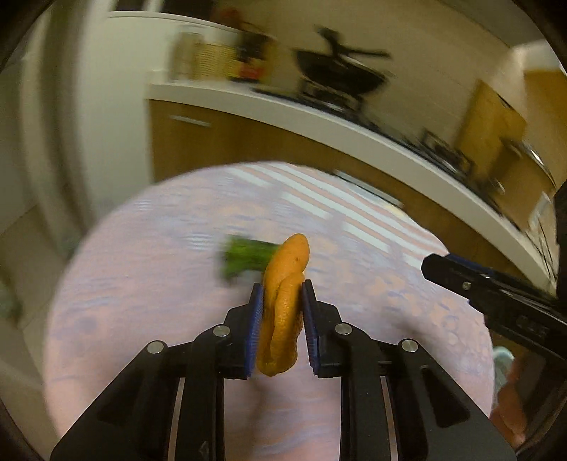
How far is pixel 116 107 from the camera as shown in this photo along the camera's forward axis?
0.406m

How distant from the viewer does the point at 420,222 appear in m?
0.396

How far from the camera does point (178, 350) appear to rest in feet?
0.219

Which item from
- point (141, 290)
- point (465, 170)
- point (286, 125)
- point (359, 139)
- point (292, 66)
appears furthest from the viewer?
point (292, 66)

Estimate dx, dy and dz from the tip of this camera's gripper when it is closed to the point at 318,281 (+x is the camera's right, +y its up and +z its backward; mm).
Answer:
(37, -13, -93)

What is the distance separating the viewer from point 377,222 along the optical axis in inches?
12.99

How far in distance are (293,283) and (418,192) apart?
373 millimetres

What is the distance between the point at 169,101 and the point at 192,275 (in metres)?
0.557

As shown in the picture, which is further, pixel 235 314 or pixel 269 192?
pixel 269 192

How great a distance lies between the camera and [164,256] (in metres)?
0.197

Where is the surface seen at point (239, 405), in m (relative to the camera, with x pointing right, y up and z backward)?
(-0.032, -0.124, -0.121)

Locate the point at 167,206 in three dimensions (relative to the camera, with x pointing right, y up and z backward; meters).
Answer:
(-0.145, 0.035, -0.246)

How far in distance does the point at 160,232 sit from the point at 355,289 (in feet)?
0.741

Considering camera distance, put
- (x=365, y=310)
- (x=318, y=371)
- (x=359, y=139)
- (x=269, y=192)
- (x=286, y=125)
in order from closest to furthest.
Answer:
(x=318, y=371)
(x=365, y=310)
(x=269, y=192)
(x=359, y=139)
(x=286, y=125)

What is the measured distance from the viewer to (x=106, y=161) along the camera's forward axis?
47.8 centimetres

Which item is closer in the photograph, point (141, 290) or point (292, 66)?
point (141, 290)

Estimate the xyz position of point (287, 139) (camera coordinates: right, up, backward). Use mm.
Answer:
(9, 198, -424)

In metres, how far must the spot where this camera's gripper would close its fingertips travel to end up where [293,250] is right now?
0.027

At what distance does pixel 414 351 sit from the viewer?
5.8 centimetres

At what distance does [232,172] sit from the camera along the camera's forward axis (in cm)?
32.9

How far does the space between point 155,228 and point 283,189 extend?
0.631ft

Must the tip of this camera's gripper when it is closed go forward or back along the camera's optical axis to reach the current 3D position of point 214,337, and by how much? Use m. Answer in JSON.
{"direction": "back", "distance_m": 0.058}

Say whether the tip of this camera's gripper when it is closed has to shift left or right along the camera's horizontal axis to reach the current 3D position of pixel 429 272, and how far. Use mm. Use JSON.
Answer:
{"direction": "right", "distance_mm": 101}

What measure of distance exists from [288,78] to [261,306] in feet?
3.409

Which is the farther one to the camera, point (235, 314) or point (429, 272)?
point (429, 272)

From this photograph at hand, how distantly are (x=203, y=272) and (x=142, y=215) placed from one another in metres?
0.115

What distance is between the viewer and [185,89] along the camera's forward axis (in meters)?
0.433
